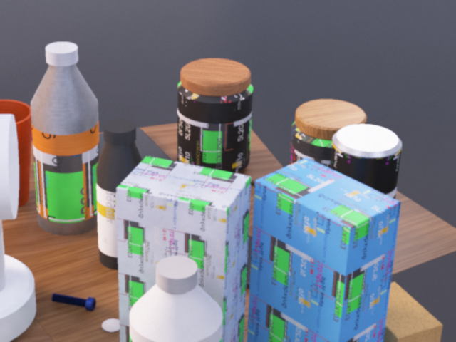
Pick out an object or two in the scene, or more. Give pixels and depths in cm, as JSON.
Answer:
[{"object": "jar", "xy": [214, 115], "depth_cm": 112.1}, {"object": "coin", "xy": [111, 325], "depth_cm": 91.5}]

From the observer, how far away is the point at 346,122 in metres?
1.08

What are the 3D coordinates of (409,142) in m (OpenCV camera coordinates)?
(0.511, -0.081, 2.929)

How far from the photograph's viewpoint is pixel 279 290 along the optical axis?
837 mm

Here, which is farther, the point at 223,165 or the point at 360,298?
the point at 223,165

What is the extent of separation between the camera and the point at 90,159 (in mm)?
1022

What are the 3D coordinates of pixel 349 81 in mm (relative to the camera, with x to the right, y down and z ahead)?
(385, -284, 3297)

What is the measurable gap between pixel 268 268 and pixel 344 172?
179 mm

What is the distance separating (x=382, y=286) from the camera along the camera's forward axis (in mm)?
821

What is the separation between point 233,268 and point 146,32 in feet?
9.41

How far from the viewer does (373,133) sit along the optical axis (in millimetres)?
998

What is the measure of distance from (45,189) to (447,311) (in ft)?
4.54

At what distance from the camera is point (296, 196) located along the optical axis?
79.5cm

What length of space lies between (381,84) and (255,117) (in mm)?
486

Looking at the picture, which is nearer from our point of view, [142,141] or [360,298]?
[360,298]

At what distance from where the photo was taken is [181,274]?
74.4cm

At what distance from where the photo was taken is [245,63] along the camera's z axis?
340.1 cm

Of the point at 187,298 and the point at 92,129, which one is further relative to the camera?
the point at 92,129
